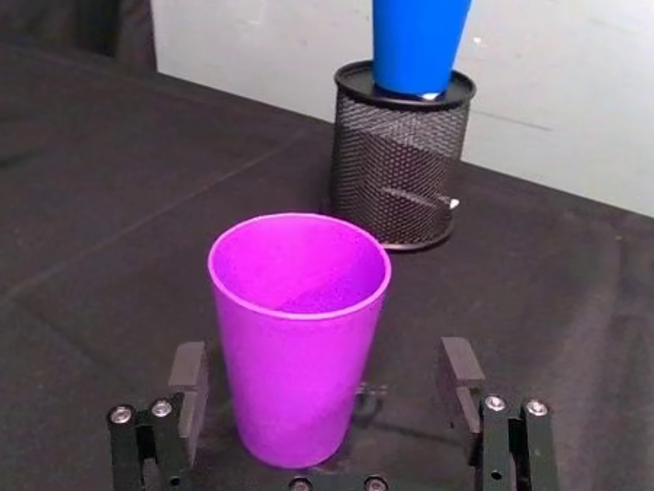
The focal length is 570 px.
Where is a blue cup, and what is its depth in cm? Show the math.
Location: (423, 6)
Endpoints: (373, 15), (466, 20)
Size in pixels = sqrt((466 - 373)^2 + (20 - 15)^2) = 93 px
True size ≈ 5.0 cm
Distance = focal length * true size / size in pixels = 570 * 5.0 / 93 = 30.6 cm
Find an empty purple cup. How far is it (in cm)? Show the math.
Location: (300, 291)
Endpoints: (246, 448), (315, 214)
Size in pixels = sqrt((315 - 246)^2 + (448 - 214)^2) = 244 px
True size ≈ 9.4 cm
Distance = focal length * true size / size in pixels = 570 * 9.4 / 244 = 22.0 cm
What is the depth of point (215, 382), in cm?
25.4
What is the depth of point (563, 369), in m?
0.269
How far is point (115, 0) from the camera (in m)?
1.005
